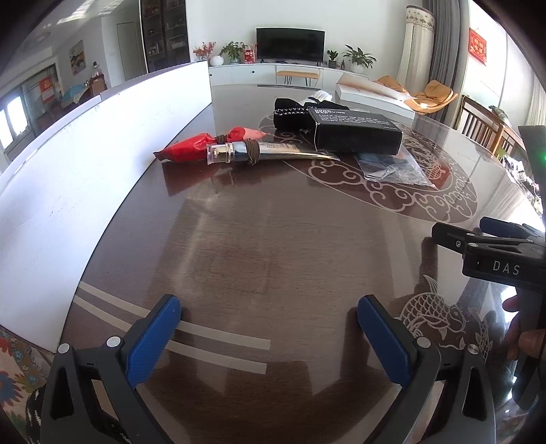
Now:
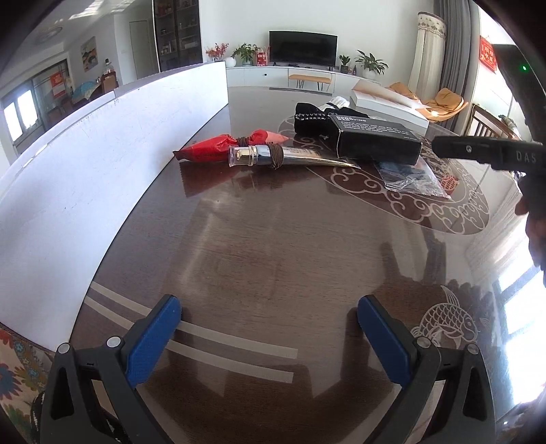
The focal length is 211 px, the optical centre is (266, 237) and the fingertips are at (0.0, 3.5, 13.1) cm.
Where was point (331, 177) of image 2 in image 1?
[308, 170]
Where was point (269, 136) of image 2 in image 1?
[247, 132]
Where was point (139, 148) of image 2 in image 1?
[121, 151]
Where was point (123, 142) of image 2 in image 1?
[105, 146]
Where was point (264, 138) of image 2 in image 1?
[241, 135]
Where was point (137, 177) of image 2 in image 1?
[120, 179]
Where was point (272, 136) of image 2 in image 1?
[249, 132]
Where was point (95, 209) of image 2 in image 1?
[80, 212]
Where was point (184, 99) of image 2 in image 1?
[166, 101]
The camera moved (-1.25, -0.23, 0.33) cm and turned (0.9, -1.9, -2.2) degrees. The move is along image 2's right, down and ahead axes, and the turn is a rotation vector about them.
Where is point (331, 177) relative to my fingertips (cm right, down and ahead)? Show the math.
Same point in image 1: (308, 170)
Lens distortion: too large to triangulate
Depth ≈ 20.5 cm
Right of the camera ≈ 6.6 cm
Down from the camera ≈ -6.2 cm
From the fingertips = (right, down, depth) − fingertips = (6.6, -6.2, 20.5) − (0.0, 3.5, 13.1) = (6.6, -9.7, 7.4) cm
If I closed now, would that point be between the fingertips? no
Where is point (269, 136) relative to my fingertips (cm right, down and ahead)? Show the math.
Same point in image 1: (247, 132)
Lens distortion: too large to triangulate
Depth ≈ 21.1 cm
Right of the camera ≈ 0.3 cm
Down from the camera ≈ -11.0 cm
From the fingertips = (right, down, depth) − fingertips = (0.3, -11.0, 21.1) − (0.0, 3.5, 13.1) = (0.3, -14.5, 8.0) cm
If I closed now, would that point be between the fingertips? no
